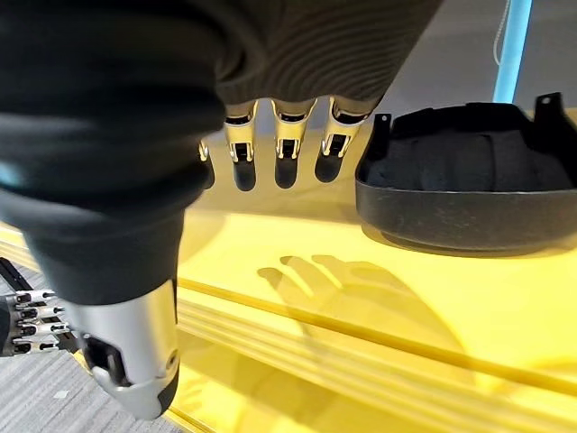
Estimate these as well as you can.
Query: Depth of point [356, 237] from the viewer (centimetres)? A rough figure will do.
Result: 22 cm
Query: What's the distance to point [196, 310] from the camera position (centimetres)? A rough figure will do.
Result: 19 cm
Query: Camera-to-point [182, 323] range (centimetres)? A rough figure will do.
Result: 20 cm
Query: Estimate depth: point [161, 278]. (in centimetres) A rough figure will do.
Result: 7 cm
Query: Does point [97, 367] appear deeper in the image than point [550, 224]? Return a boolean.
Result: false
Query: Give the 3D distance separating point [161, 278] and point [356, 237]. (in centimetres) A rough figure will do.
Result: 18 cm
